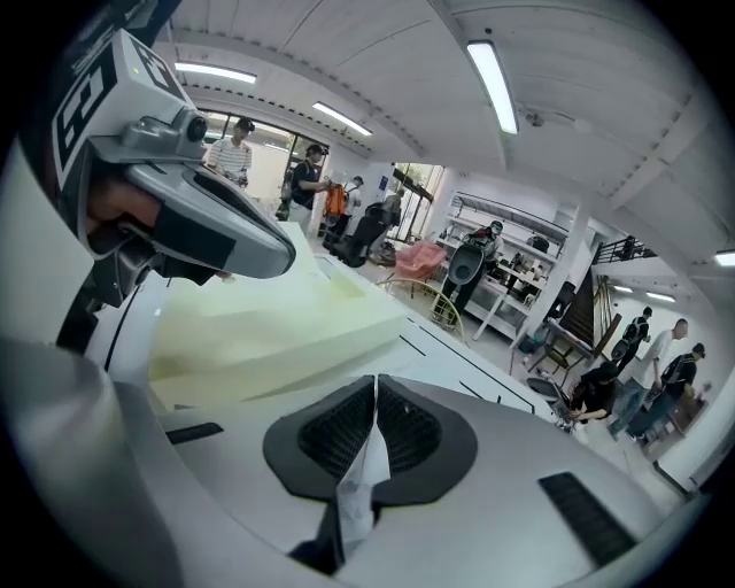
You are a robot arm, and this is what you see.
- Can you tell if the point at (x=503, y=210) is more than 1 metre away from the camera?
[1] No [2] Yes
- 2
- Can you tell if the point at (x=379, y=326) is more than 0.18 metres away from the camera?
[1] Yes [2] No
- 1
- Can you tell if the point at (x=372, y=142) is more than 2 metres away from the camera?
[1] Yes [2] No
- 1
- Can you tell if the point at (x=374, y=151) is more than 2 metres away from the camera?
[1] No [2] Yes
- 2
- Can you tell if the point at (x=322, y=144) is more than 7 metres away from the camera?
[1] Yes [2] No
- 2
- Can you tell if the point at (x=412, y=271) is more than 4 metres away from the camera?
[1] Yes [2] No
- 2
